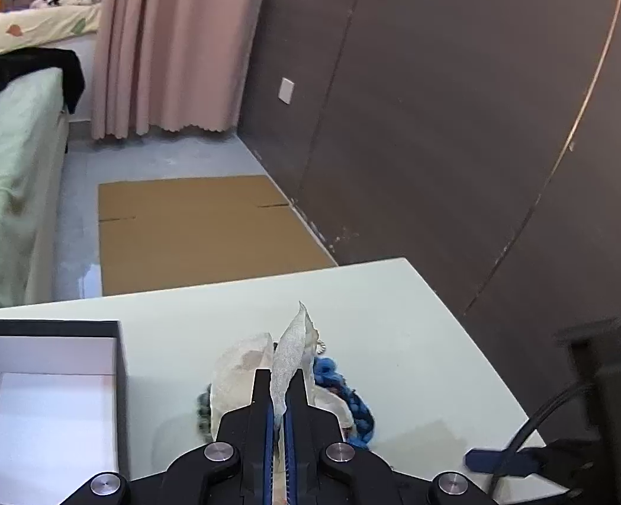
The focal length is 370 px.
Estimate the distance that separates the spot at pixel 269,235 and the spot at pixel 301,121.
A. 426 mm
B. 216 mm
A
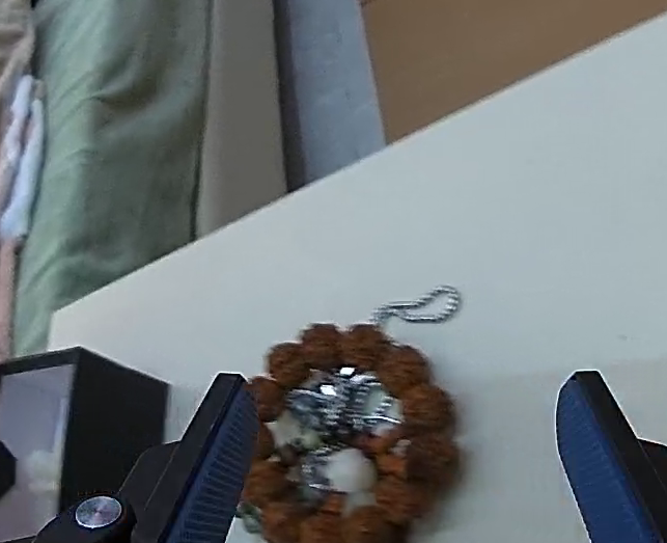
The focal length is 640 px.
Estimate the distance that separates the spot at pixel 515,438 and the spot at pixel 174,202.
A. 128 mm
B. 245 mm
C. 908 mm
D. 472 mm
D
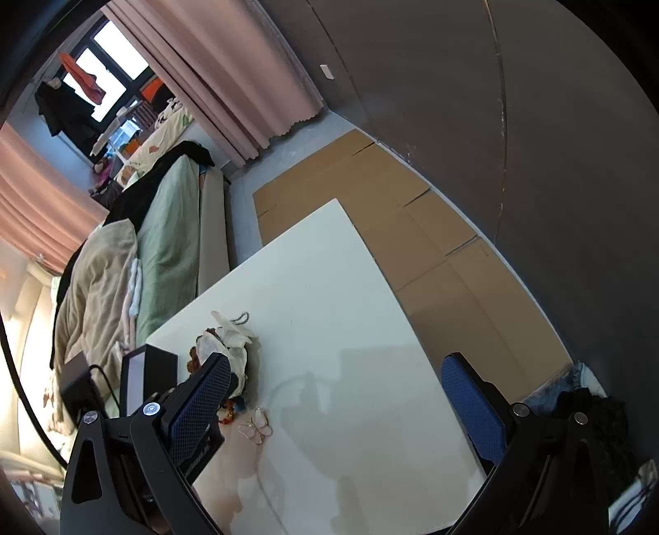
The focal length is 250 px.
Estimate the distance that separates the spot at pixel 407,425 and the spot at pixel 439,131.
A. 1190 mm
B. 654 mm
B
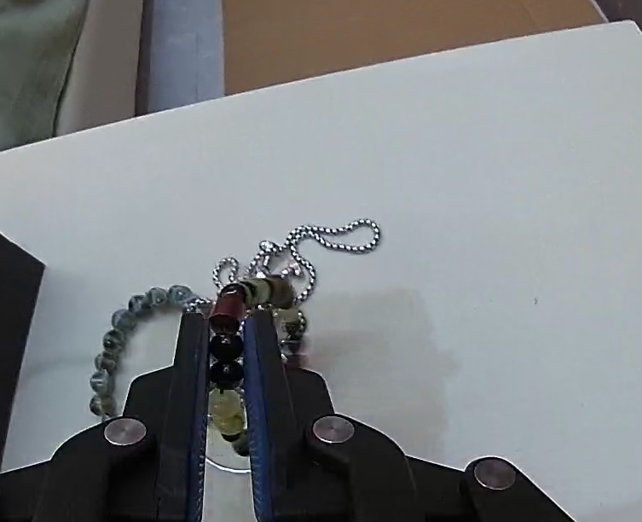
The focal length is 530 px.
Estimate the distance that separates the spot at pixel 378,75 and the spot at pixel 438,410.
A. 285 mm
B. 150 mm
B
